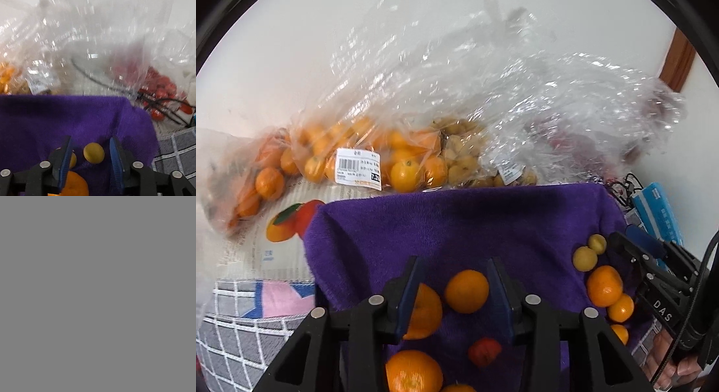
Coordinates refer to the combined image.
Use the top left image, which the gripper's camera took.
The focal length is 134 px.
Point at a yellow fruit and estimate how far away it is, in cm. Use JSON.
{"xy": [94, 152], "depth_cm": 14.1}
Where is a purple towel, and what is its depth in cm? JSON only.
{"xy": [45, 118], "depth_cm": 18.8}
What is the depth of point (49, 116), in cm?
18.8
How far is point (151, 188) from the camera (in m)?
0.05
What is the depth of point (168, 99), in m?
0.19
